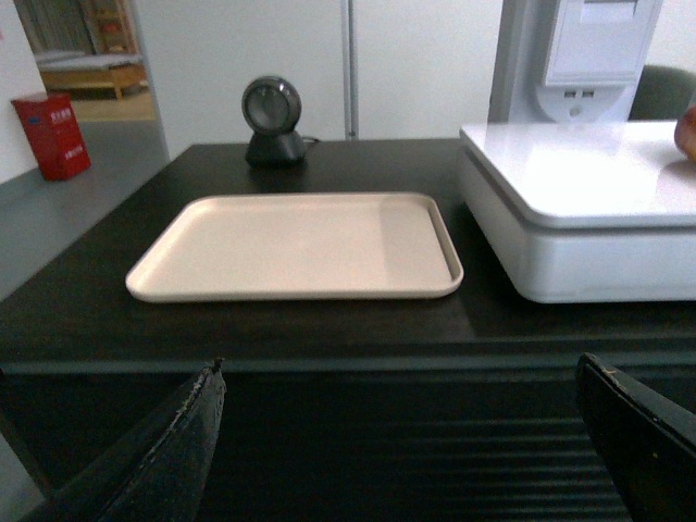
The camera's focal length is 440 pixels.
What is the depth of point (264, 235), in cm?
48.8
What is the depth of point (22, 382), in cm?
35.1
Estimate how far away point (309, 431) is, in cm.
35.7
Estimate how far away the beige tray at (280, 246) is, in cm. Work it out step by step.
Actual size ≈ 30.5 cm
Edge pixels: (150, 249), (452, 244)
Size in pixels = √((452 - 150)² + (249 - 244)²) = 302 px
Depth = focal length × actual size / size in pixels = 440 × 30.5 / 302 = 44.4 cm
